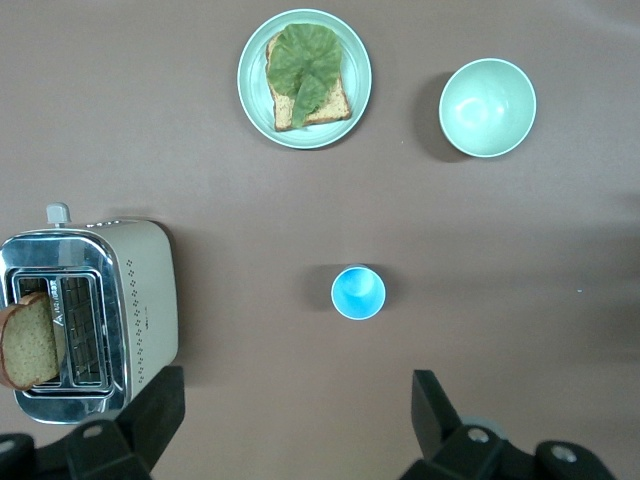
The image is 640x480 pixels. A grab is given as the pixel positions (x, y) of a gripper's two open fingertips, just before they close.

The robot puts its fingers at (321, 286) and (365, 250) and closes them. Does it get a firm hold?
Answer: No

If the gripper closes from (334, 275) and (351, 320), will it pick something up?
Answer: Yes

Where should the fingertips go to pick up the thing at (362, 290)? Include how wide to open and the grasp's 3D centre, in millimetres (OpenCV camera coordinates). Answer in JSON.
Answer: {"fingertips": [[339, 315], [387, 282]], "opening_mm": 89, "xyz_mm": [61, 83, 588]}

